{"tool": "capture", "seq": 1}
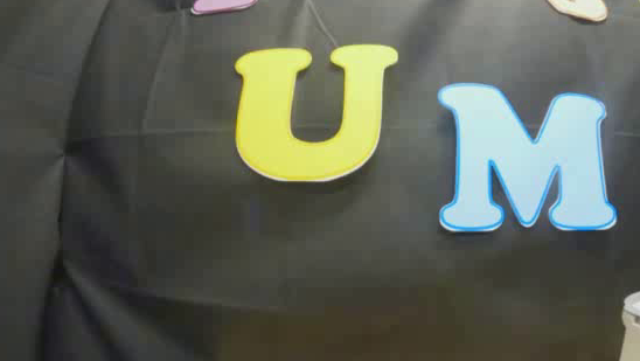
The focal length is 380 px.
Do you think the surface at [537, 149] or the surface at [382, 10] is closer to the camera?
surface at [537, 149]

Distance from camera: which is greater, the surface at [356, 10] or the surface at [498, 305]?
surface at [356, 10]

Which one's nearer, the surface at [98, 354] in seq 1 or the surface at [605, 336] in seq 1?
surface at [605, 336] in seq 1

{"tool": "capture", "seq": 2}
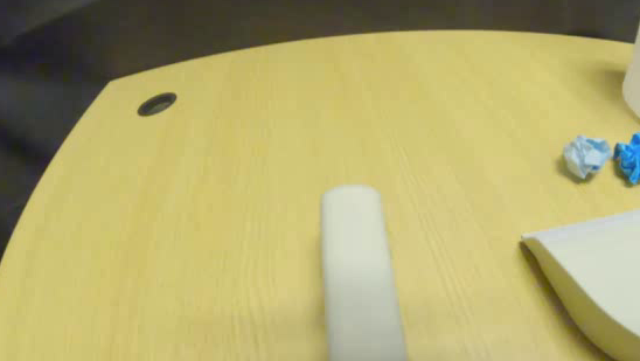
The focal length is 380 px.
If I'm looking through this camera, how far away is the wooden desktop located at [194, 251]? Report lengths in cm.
27.0

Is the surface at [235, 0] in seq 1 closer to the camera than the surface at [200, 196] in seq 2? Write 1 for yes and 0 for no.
0

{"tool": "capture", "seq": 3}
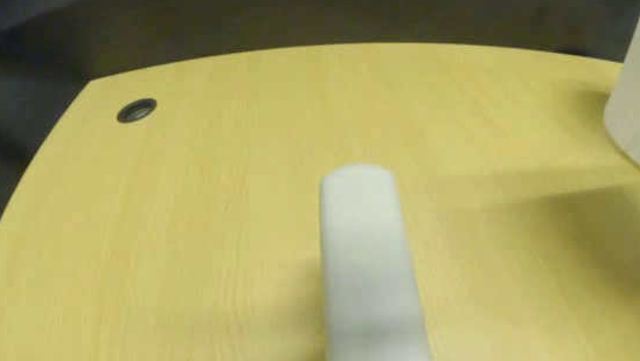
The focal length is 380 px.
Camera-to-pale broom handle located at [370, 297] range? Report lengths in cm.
12.5

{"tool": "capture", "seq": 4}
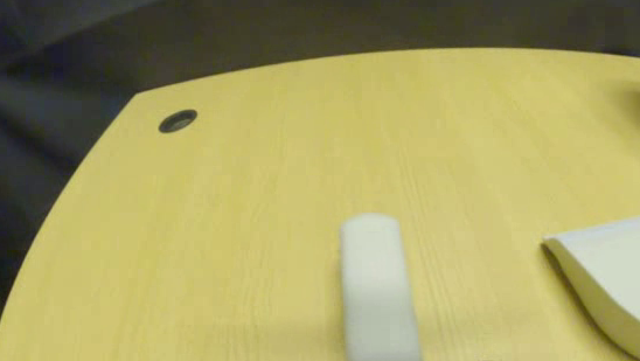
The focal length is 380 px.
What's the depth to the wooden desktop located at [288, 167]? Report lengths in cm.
37.9

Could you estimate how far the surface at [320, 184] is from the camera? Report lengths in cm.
35.1

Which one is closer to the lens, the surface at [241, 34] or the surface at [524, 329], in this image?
surface at [524, 329]

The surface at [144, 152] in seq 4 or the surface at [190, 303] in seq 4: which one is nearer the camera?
surface at [190, 303] in seq 4

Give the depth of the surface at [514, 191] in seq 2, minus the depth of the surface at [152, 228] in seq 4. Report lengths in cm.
-7.0

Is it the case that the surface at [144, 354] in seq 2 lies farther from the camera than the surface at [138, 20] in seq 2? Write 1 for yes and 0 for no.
0

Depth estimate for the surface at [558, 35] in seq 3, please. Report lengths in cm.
51.4

